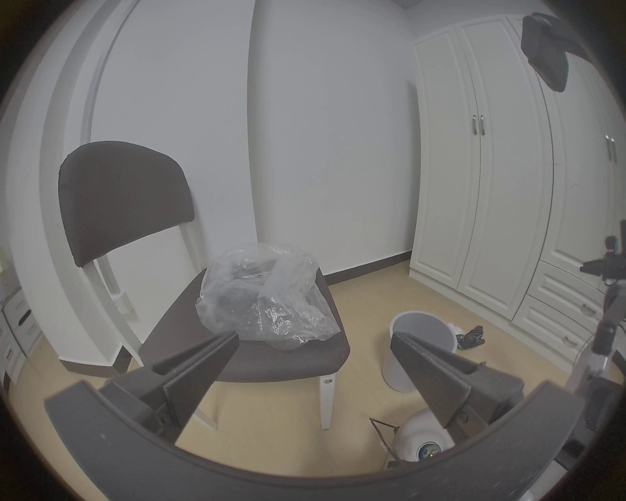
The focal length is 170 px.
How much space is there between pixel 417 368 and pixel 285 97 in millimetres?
1054

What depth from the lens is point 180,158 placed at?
0.41 m

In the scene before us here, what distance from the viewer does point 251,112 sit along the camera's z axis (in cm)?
64.2

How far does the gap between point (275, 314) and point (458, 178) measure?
113.1 cm

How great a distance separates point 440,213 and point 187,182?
127.3cm

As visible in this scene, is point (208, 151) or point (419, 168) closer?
point (208, 151)

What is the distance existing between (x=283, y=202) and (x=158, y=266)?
0.64 m

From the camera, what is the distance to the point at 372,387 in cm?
50.3

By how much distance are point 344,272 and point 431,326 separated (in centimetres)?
73.2

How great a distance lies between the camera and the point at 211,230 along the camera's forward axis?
1.716ft

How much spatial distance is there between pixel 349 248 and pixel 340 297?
337 millimetres

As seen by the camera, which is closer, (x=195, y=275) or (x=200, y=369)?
(x=200, y=369)

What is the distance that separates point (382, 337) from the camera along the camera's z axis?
725 millimetres

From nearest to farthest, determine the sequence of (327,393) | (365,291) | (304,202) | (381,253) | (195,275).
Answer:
(327,393) < (195,275) < (304,202) < (365,291) < (381,253)

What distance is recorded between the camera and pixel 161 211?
32.1 centimetres

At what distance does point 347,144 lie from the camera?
890 mm

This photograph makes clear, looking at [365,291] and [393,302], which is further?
[365,291]

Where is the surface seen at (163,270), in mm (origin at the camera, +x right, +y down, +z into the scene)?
(-499, 63, 450)

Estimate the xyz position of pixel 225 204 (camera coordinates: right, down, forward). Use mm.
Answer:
(-290, -155, 517)

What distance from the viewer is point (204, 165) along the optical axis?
44.6cm

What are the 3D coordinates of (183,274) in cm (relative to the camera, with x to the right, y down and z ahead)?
(-43.1, 7.6, 47.8)

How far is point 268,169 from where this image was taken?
0.78 m

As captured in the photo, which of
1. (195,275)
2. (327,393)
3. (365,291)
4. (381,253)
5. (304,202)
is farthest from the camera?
(381,253)
